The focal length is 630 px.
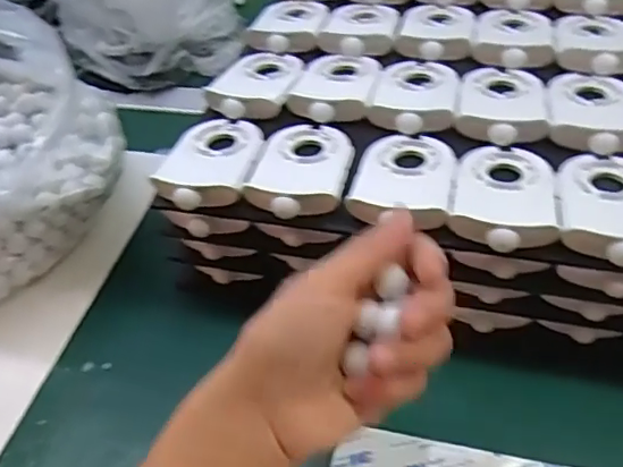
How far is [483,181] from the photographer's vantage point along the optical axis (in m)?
0.385

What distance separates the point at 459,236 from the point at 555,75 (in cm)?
17.7

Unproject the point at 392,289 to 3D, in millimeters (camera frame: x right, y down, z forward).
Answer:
(37, 26, 293)

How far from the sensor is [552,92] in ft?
1.455

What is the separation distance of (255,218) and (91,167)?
0.130 m

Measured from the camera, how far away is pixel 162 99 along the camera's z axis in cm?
67.2

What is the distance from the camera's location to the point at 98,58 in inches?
25.03

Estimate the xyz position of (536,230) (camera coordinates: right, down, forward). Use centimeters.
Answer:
(12.2, -0.2, 34.6)

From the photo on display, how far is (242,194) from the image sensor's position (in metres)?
0.395

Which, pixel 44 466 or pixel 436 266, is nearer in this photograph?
pixel 436 266

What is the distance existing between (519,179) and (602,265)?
73 millimetres

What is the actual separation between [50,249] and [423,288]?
0.294 metres

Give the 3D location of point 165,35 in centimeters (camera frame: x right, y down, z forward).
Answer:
(-15.3, -20.7, 66.2)

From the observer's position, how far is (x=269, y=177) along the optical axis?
39.7cm

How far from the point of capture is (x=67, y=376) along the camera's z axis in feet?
1.379

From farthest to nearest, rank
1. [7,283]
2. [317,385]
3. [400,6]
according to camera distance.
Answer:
[400,6] > [7,283] > [317,385]

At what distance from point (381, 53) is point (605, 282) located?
24.9 centimetres

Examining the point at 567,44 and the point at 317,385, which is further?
the point at 567,44

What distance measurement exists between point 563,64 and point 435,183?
16.4 centimetres

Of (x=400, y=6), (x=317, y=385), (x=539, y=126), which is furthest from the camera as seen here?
(x=400, y=6)

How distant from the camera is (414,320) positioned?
0.900 ft

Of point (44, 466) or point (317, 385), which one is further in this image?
point (44, 466)

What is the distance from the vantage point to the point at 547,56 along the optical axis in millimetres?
469
